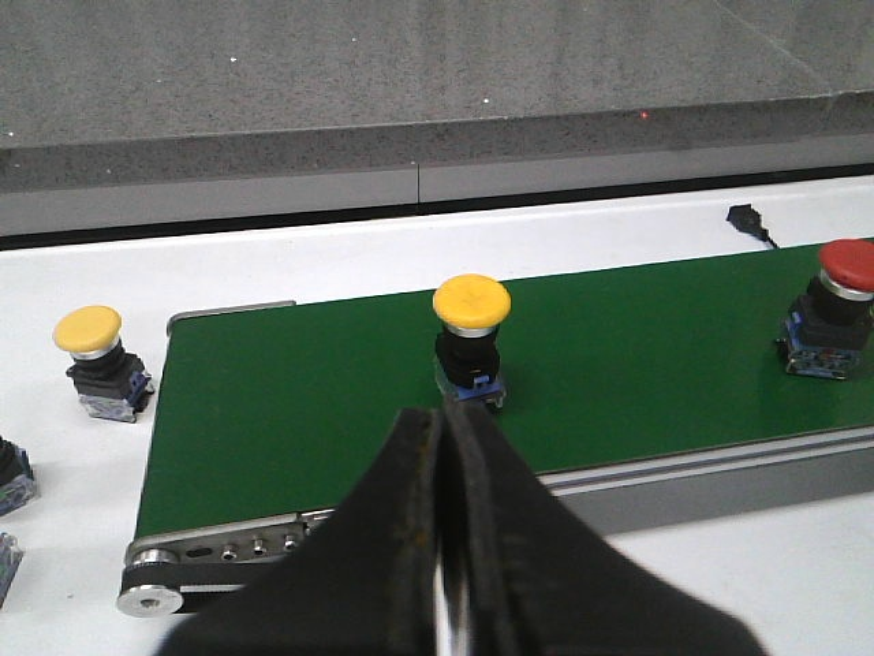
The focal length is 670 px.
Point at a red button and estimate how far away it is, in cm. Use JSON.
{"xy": [848, 258], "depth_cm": 35.2}
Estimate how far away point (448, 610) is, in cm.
10.8
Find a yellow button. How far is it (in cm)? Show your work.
Pixel: (471, 299)
Opposite edges: (433, 301), (510, 301)
Size in the image = 510 - 433 = 77 px
Actual size ≈ 3.7 cm
Distance from the camera = focal length · actual size / size in the image = 670 · 3.7 / 77 = 32.2 cm
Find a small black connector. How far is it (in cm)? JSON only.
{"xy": [742, 217], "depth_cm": 60.2}
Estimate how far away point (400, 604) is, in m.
0.062
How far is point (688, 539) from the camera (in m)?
0.385
